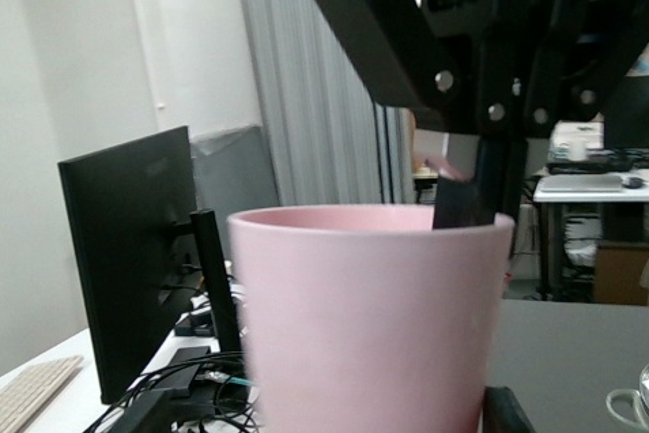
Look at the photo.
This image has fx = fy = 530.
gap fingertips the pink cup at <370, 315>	7 cm
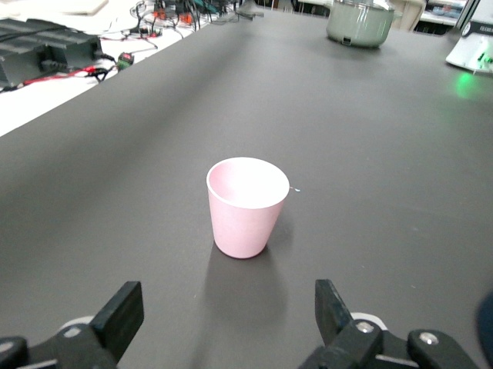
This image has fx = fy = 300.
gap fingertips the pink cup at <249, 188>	16 cm
